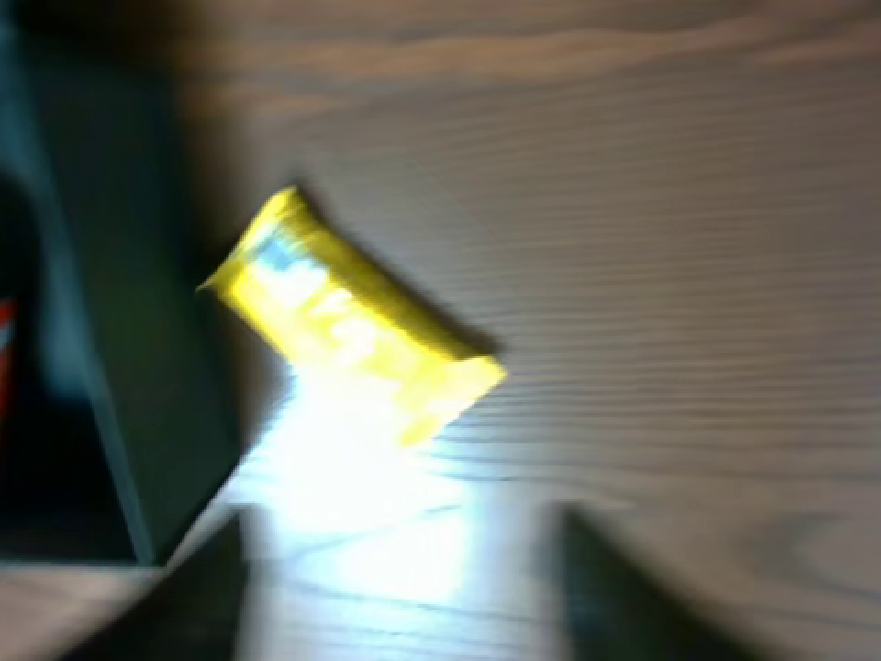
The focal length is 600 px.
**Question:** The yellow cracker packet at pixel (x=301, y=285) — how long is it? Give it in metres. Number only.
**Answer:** 0.116

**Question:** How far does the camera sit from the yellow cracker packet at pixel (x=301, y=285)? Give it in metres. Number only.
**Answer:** 0.241

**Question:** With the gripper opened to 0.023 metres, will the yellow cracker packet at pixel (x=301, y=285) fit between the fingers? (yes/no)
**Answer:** No.

